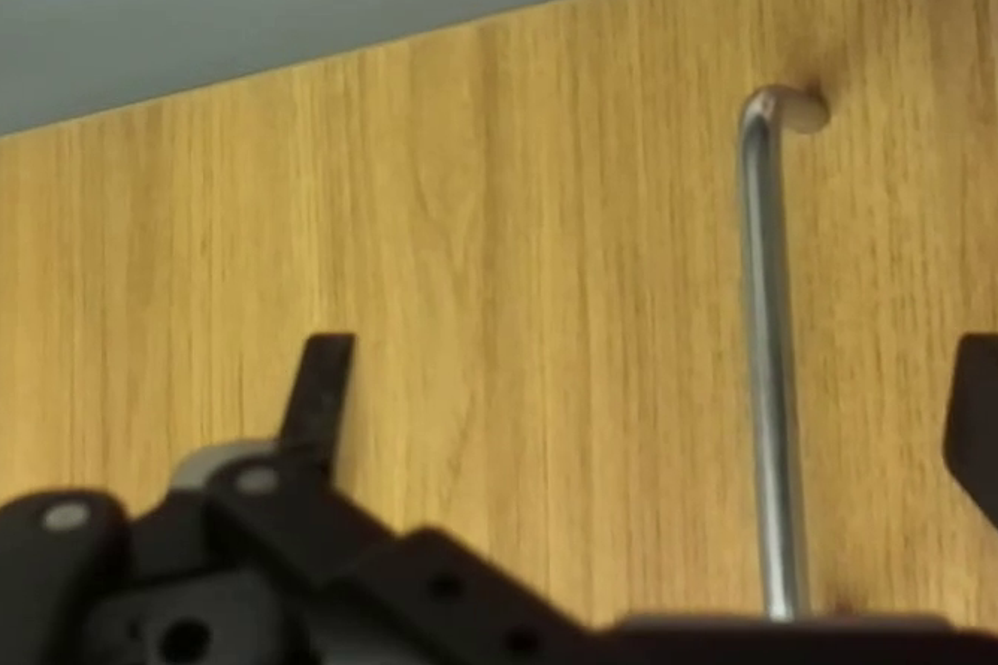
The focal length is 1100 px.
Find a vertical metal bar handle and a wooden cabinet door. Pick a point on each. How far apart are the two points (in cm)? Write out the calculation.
Vertical metal bar handle: pixel (771, 353), depth ≈ 20.0 cm
Wooden cabinet door: pixel (444, 263), depth ≈ 28.4 cm
Offset in the image plane ≈ 6.0 cm
Depth offset = 28.4 - 20.0 = 8.4 cm
Straight-line distance = sqrt(offset in the image plane^2 + depth offset^2) = sqrt(6.0^2 + 8.4^2) = 10.3 cm
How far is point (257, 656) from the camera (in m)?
0.118
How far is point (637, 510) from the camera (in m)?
0.248
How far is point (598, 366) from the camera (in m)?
0.255
